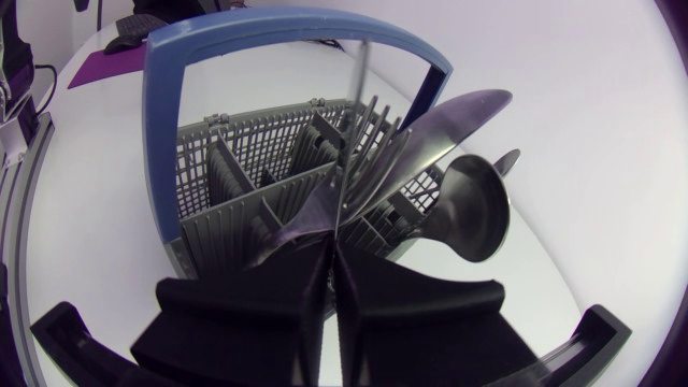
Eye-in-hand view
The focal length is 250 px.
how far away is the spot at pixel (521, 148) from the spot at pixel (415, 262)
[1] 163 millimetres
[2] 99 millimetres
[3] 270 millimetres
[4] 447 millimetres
[4] 447 millimetres
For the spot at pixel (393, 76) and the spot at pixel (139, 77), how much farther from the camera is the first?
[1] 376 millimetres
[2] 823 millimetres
[1] 376 millimetres
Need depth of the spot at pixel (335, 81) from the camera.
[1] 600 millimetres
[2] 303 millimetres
[1] 600 millimetres
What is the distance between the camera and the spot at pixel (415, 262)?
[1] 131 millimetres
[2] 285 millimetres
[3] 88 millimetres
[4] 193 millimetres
[2] 285 millimetres
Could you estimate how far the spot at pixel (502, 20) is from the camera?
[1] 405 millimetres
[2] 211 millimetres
[1] 405 millimetres
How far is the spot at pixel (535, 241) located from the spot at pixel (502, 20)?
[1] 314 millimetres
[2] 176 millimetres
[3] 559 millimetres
[3] 559 millimetres
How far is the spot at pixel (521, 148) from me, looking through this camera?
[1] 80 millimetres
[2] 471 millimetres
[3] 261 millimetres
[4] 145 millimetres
[2] 471 millimetres
